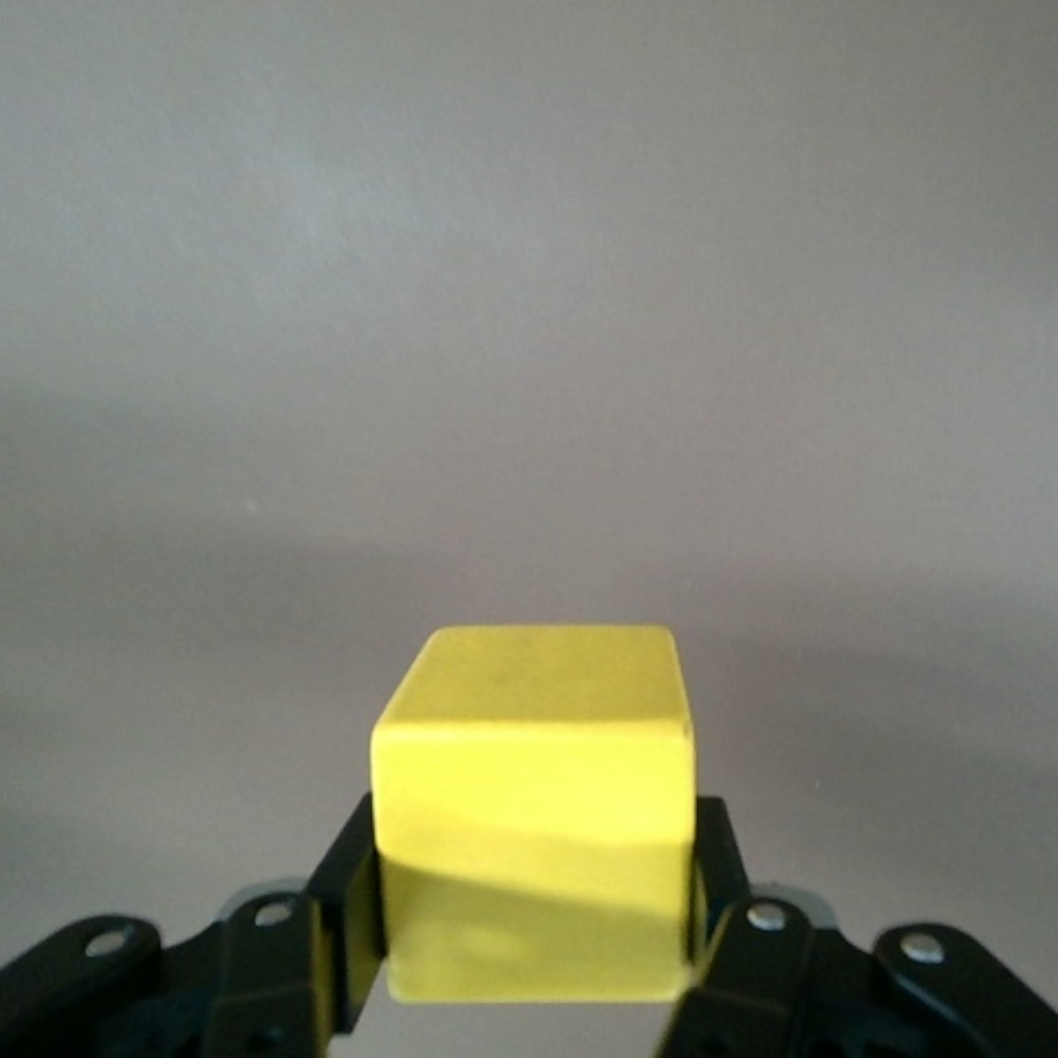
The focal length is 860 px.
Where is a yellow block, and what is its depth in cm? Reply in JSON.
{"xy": [534, 765], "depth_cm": 12.8}
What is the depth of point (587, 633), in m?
0.171
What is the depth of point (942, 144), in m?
0.295
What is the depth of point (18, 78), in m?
0.318
